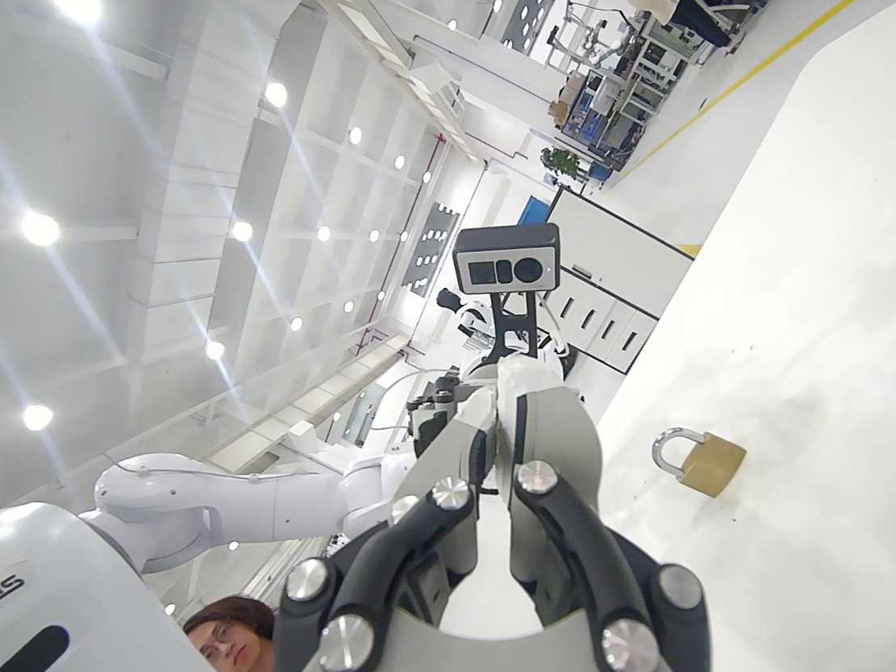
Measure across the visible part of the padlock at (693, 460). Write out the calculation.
Real size ≈ 4.5 cm
Opposite edges: (683, 484), (707, 431)
Apparent size = √((707 - 683)² + (484 - 431)²) = 58 px
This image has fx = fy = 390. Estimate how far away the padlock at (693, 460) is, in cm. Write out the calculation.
Depth = focal length × real size / apparent size = 390 × 4.5 / 58 = 30.3 cm
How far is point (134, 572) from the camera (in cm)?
35.3
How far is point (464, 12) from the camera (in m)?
5.192
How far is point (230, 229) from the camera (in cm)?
359.6
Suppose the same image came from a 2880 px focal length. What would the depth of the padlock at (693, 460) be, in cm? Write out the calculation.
Depth = focal length × real size / apparent size = 2880 × 4.5 / 58 = 223.4 cm
